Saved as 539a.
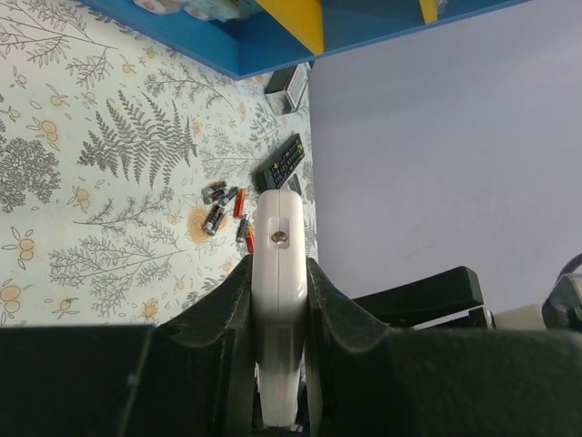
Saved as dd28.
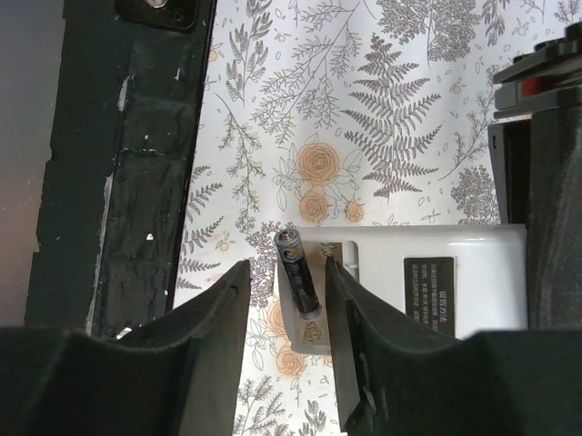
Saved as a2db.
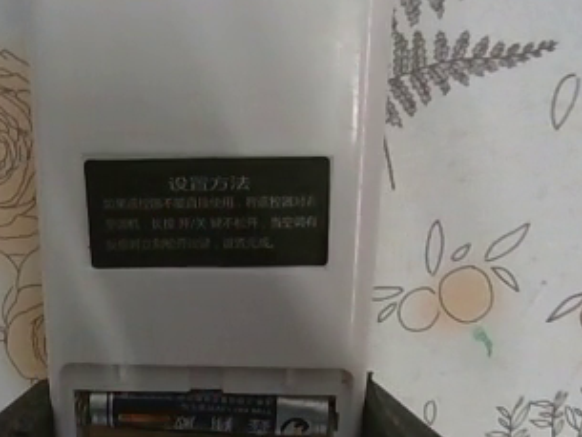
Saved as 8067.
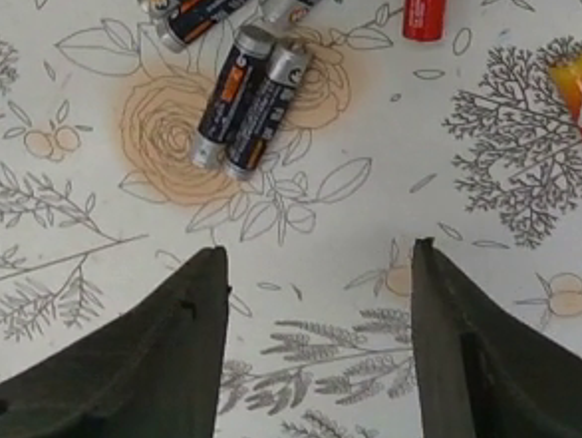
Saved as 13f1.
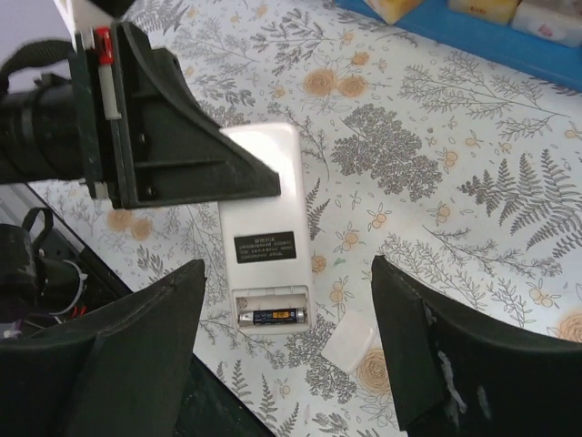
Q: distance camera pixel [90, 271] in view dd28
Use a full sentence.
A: The depth at pixel [90, 271] in view dd28 is 12.3 in.
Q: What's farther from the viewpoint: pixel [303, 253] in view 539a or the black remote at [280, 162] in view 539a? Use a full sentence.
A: Of pixel [303, 253] in view 539a and the black remote at [280, 162] in view 539a, the one sitting further away is the black remote at [280, 162] in view 539a.
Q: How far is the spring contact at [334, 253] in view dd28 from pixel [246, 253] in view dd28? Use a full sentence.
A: The real-world distance between the spring contact at [334, 253] in view dd28 and pixel [246, 253] in view dd28 is approximately 7.9 in.
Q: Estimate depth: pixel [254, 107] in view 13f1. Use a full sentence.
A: The distance between the lens and pixel [254, 107] in view 13f1 is 17.6 in.
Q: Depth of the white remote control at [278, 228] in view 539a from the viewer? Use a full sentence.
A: From where the picture was taken, the white remote control at [278, 228] in view 539a is about 4.6 in away.
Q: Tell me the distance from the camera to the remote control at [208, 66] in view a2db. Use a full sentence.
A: Judging by eye, the remote control at [208, 66] in view a2db is 4.3 in from the camera.
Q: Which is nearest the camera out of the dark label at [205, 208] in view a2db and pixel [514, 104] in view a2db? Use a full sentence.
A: Comparing the dark label at [205, 208] in view a2db and pixel [514, 104] in view a2db, the smaller distance from the camera belongs to the dark label at [205, 208] in view a2db.
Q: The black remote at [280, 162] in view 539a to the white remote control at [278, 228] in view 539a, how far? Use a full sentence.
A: From the black remote at [280, 162] in view 539a to the white remote control at [278, 228] in view 539a it is 18.9 in.
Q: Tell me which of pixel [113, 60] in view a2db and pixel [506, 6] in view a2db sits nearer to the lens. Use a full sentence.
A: Between pixel [113, 60] in view a2db and pixel [506, 6] in view a2db, the one that comes first in depth is pixel [113, 60] in view a2db.
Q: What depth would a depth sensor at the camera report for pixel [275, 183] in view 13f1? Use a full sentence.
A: The range from the camera to pixel [275, 183] in view 13f1 is 8.1 in.
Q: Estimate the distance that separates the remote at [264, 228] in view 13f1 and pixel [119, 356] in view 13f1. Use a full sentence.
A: As the crow flies, the remote at [264, 228] in view 13f1 to pixel [119, 356] in view 13f1 is 5.6 in.
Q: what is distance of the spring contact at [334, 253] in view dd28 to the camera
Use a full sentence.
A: Looking through the camera, the spring contact at [334, 253] in view dd28 is about 5.4 in away.
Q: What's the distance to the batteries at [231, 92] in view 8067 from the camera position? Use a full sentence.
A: Measured from the camera, the batteries at [231, 92] in view 8067 is 8.2 in away.
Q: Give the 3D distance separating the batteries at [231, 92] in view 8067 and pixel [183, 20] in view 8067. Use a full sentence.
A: As the crow flies, the batteries at [231, 92] in view 8067 to pixel [183, 20] in view 8067 is 0.9 in.
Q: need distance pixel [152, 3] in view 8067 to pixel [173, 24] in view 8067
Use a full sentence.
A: The 3D distance between pixel [152, 3] in view 8067 and pixel [173, 24] in view 8067 comes to 0.3 in.
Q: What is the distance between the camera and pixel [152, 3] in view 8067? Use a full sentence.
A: Pixel [152, 3] in view 8067 appears at a camera distance of 7.9 in.
